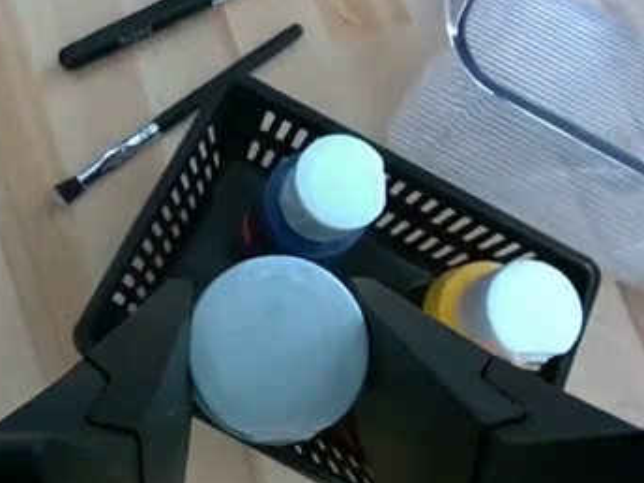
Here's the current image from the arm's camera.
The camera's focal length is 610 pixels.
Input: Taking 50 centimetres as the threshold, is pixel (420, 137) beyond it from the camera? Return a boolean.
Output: False
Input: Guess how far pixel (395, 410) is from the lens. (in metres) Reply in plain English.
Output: From where the picture was taken, pixel (395, 410) is about 0.083 metres away.
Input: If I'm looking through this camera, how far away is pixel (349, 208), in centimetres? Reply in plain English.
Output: Pixel (349, 208) has a depth from the camera of 16.7 centimetres.
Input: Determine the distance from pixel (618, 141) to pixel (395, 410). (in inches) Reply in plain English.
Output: The 3D distance between pixel (618, 141) and pixel (395, 410) comes to 10.8 inches.
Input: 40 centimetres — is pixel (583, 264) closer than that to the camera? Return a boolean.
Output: True
